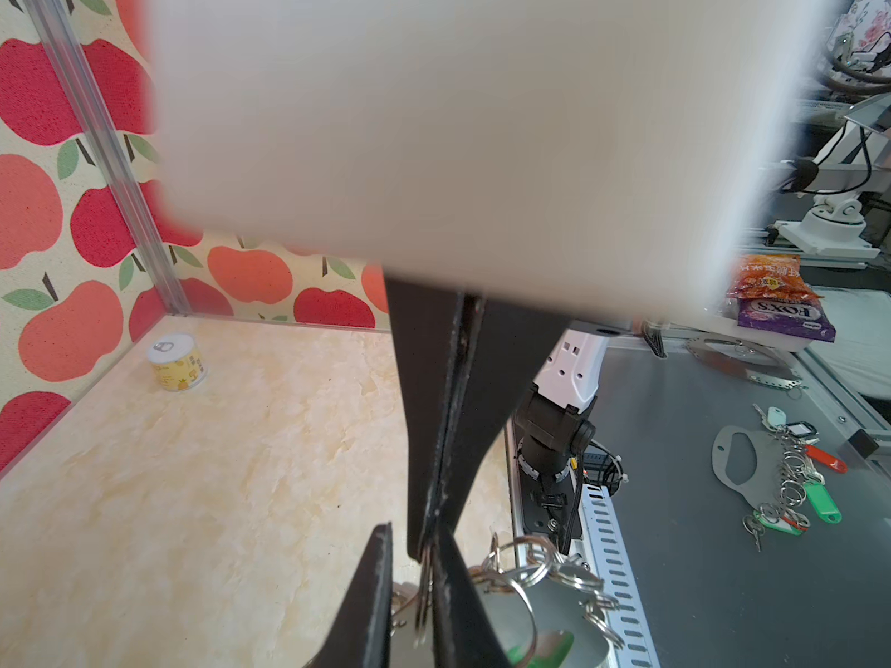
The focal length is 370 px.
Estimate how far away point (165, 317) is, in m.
0.808
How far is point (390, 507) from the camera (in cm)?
48.8
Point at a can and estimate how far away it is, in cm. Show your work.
Location: (177, 360)
Opposite edges: (165, 336), (189, 388)
Apparent span = √((189 - 165)² + (388 - 336)²) = 57 px
Physical span ≈ 9.4 cm
Distance = focal length · physical span / apparent span = 370 · 9.4 / 57 = 61.0 cm
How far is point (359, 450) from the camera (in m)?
0.556
